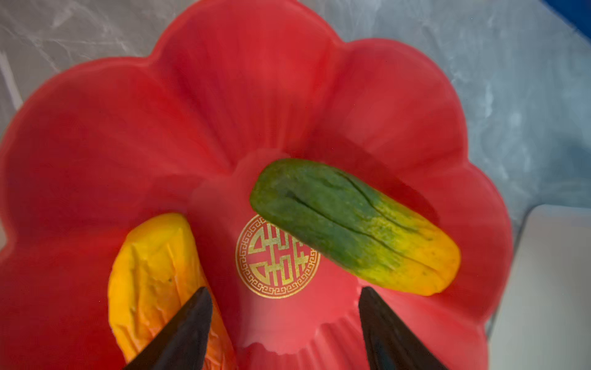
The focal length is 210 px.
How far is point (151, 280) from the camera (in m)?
0.095
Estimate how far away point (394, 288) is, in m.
0.118
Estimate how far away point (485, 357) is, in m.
0.116
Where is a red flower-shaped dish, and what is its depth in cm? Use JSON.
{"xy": [138, 137], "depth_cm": 10.4}
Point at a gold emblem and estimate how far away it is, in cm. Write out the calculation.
Pixel: (278, 264)
Opposite edges: (237, 242), (306, 284)
Size in the image = √((306 - 237)² + (284 - 242)²) = 81 px
Actual size ≈ 5.8 cm
Distance = focal length × actual size / size in the image = 210 × 5.8 / 81 = 15.0 cm
